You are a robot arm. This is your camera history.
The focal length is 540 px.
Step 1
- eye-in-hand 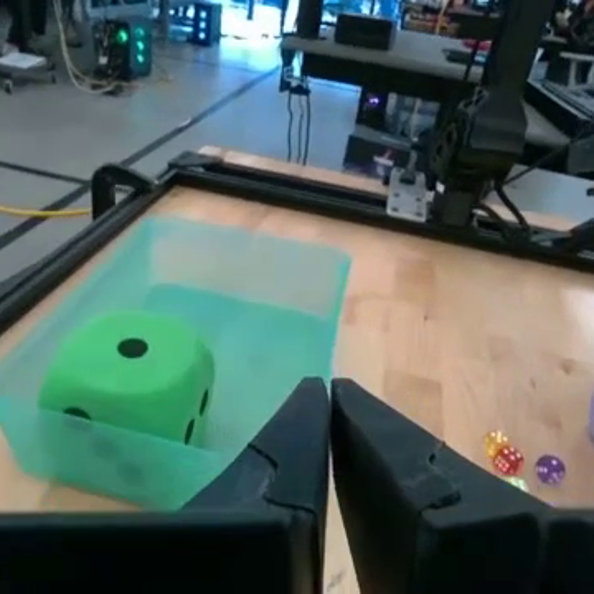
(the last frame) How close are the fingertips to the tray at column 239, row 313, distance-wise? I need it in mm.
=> Distance from the claw tips to the tray at column 239, row 313 is estimated at 368 millimeters.
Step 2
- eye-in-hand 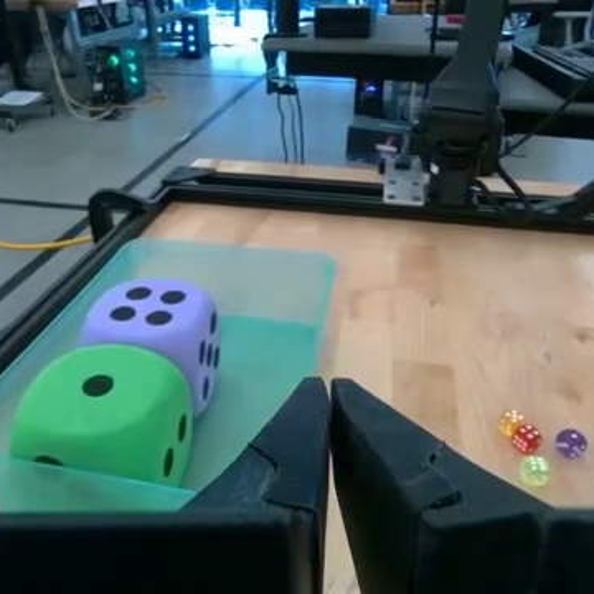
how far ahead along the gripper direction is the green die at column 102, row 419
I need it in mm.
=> Along the tool axis, the green die at column 102, row 419 sits beyond the tool tip by 135 millimeters.
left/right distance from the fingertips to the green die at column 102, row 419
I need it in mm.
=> To line the gripper up with the green die at column 102, row 419, it needs to move 99 millimeters left.
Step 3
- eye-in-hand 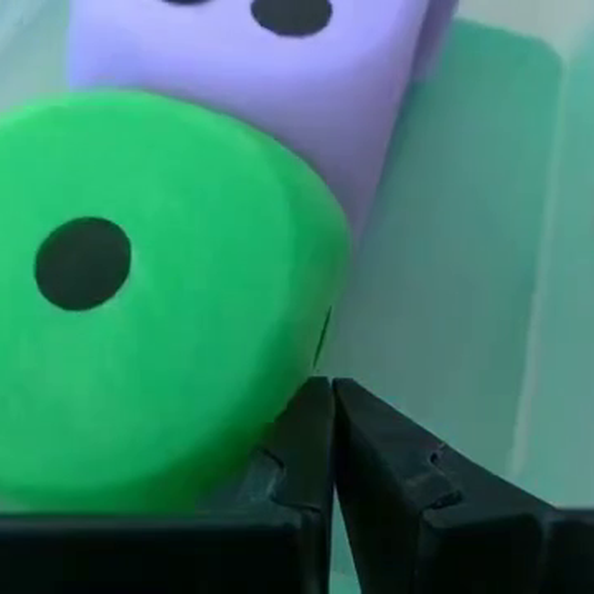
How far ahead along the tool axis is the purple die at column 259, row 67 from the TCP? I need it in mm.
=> For the fingertips to be even with the purple die at column 259, row 67, the arm must advance 30 millimeters.
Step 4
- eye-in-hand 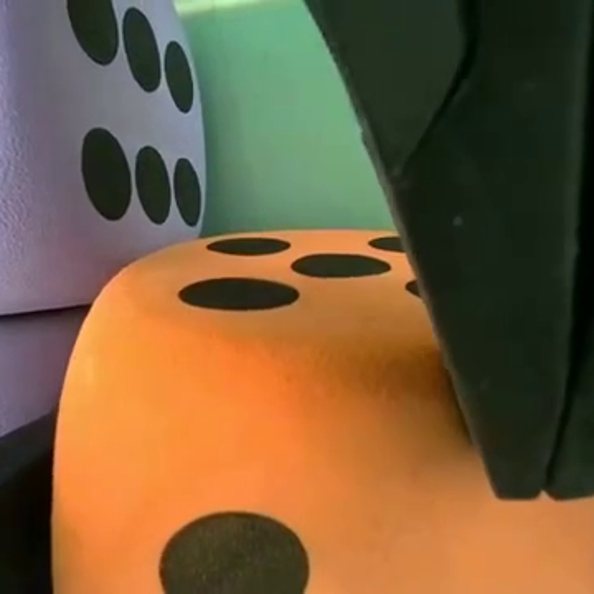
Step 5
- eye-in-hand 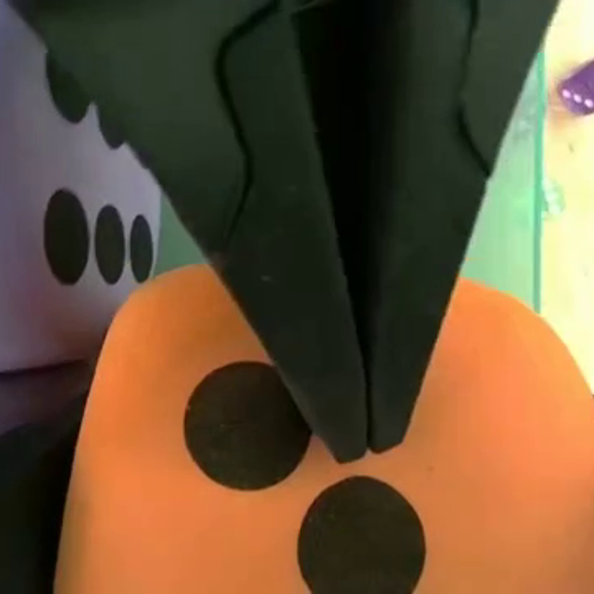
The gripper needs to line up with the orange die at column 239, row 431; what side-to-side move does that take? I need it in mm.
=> The TCP must translate sideways to align with the orange die at column 239, row 431, by 15 millimeters left.
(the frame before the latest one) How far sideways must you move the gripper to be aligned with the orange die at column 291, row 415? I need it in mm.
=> Compared with the fingertips, the orange die at column 291, row 415 sits off to the side by 8 millimeters left.
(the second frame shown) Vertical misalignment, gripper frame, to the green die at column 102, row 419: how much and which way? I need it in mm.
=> For the arm to point straight at the green die at column 102, row 419, its up/down shift in the gripper's own frame is 92 millimeters down.
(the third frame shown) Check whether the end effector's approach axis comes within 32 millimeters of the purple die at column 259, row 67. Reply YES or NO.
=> NO
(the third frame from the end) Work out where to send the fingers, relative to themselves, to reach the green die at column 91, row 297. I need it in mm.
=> The fingertips will meet the green die at column 91, row 297 after a gripper-frame move of 42 millimeters left, 25 millimeters up and 11 millimeters back.
